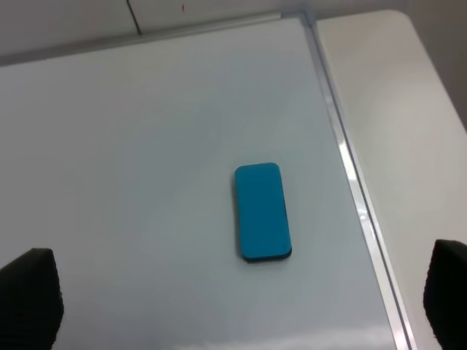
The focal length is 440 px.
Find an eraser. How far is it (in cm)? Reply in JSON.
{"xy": [262, 211], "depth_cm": 47.1}
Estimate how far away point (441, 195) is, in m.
0.486
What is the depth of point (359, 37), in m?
0.654
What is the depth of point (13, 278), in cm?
9.7
